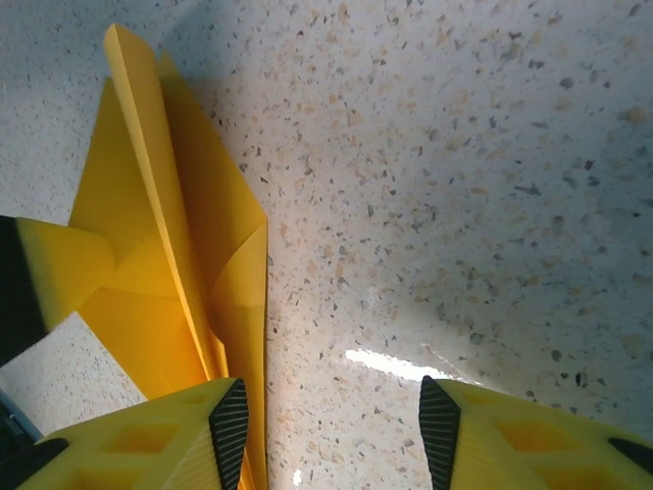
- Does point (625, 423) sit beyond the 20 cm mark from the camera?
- no
